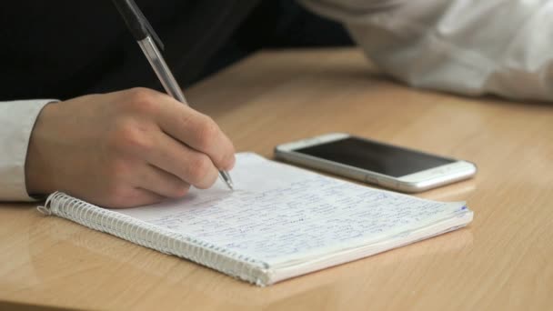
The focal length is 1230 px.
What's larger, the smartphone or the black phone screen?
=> the smartphone
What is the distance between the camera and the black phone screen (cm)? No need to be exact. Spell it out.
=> eighty-eight centimetres
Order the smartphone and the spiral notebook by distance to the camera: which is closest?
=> the spiral notebook
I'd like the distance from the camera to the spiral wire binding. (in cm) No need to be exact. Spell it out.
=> seventy-three centimetres
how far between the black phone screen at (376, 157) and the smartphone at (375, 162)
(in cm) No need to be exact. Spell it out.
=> one centimetre
